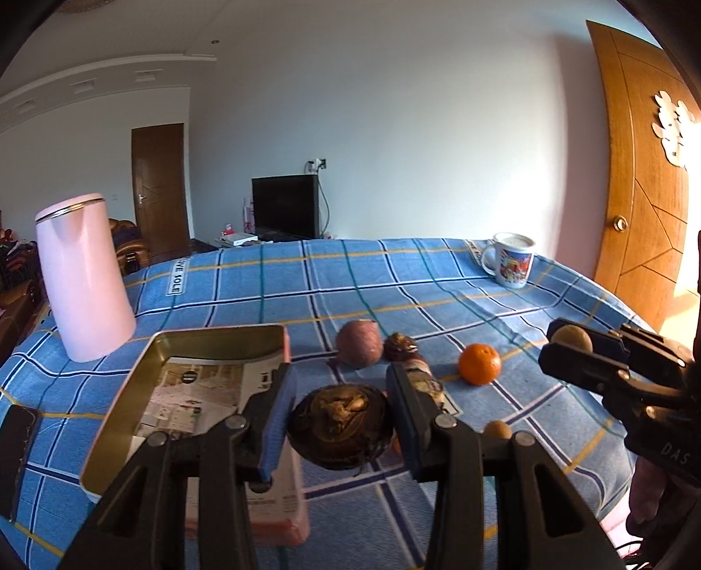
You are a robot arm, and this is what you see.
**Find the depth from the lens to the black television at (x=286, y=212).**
roughly 185.6 cm

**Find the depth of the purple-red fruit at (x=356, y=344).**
roughly 25.7 cm

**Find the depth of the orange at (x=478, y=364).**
roughly 23.9 cm

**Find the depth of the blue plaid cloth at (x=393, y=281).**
roughly 48.4 cm

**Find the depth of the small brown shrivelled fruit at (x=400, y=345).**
roughly 28.3 cm

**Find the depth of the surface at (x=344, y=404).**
roughly 9.4 cm

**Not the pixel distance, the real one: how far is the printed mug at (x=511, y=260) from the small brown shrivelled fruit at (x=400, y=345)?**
roughly 35.3 cm

